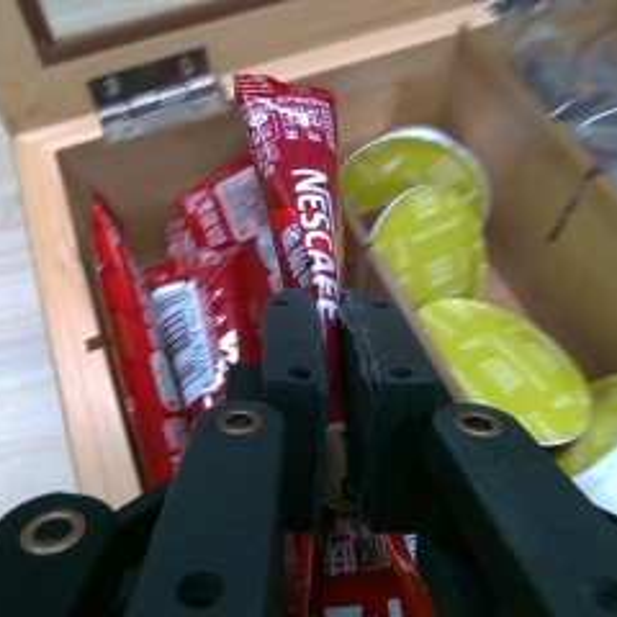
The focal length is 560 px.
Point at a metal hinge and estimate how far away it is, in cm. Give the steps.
Pixel: (158, 96)
Edge pixels: (99, 112), (216, 79)
Size in the image = sqrt((216 - 99)^2 + (112 - 79)^2) = 122 px
Real size ≈ 3.8 cm
Distance = focal length * real size / size in the image = 560 * 3.8 / 122 = 17.4 cm
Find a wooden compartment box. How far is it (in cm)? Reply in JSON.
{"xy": [605, 284], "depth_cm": 16.0}
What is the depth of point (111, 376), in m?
0.126
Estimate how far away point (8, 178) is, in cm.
26.0
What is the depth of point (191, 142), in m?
0.178
